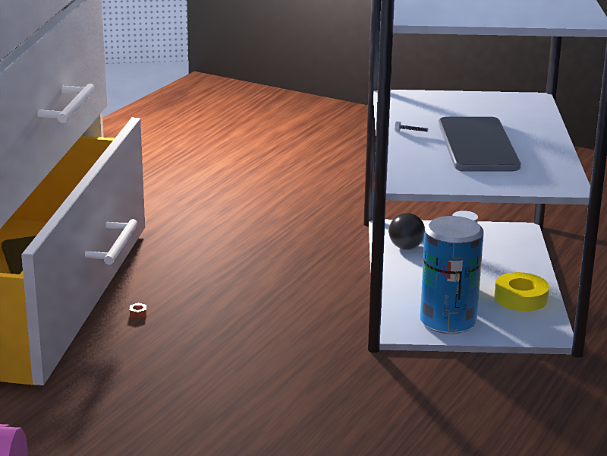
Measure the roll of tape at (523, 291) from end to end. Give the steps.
Actual size ~ 6.3 cm
Edges: (494, 288), (548, 294)
Size in pixels = sqrt((548 - 494)**2 + (294 - 288)**2) = 54 px
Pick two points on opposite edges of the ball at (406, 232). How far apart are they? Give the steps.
Actual size ~ 4.6 cm
Edges: (406, 213), (406, 249)
Size in pixels = 249 - 213 = 36 px
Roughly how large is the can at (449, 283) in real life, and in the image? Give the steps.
Actual size ~ 13.4 cm
Edges: (446, 333), (455, 216)
Size in pixels = sqrt((455 - 446)**2 + (333 - 216)**2) = 117 px
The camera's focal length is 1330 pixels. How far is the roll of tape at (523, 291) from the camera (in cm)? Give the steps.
Distance = focal length * actual size / size in pixels = 1330 * 6.3 / 54 = 155.2 cm
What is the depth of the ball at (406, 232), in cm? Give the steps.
Distance = focal length * actual size / size in pixels = 1330 * 4.6 / 36 = 169.9 cm
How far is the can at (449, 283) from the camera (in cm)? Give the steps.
Distance = focal length * actual size / size in pixels = 1330 * 13.4 / 117 = 152.3 cm
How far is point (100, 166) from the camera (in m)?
1.552
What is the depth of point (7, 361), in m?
1.407
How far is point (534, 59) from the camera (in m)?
2.055
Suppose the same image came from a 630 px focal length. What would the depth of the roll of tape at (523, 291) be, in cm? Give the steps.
Distance = focal length * actual size / size in pixels = 630 * 6.3 / 54 = 73.5 cm
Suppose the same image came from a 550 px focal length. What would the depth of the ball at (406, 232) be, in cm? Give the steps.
Distance = focal length * actual size / size in pixels = 550 * 4.6 / 36 = 70.3 cm
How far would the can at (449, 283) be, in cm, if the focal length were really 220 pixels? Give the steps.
Distance = focal length * actual size / size in pixels = 220 * 13.4 / 117 = 25.2 cm
